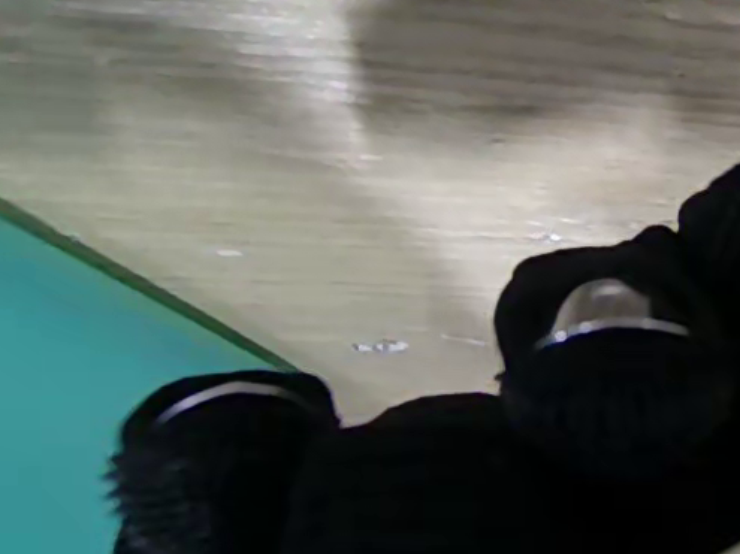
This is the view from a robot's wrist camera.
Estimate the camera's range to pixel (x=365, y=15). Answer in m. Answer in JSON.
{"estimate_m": 0.102}
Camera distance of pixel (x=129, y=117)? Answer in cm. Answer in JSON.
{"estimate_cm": 12.9}
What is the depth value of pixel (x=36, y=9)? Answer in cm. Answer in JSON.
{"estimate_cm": 10.9}
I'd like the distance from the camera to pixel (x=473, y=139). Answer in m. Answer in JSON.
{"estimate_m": 0.124}
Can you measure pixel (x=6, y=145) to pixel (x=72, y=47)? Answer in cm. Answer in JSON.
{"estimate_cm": 3.1}
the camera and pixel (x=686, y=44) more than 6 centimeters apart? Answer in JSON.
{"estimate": true}
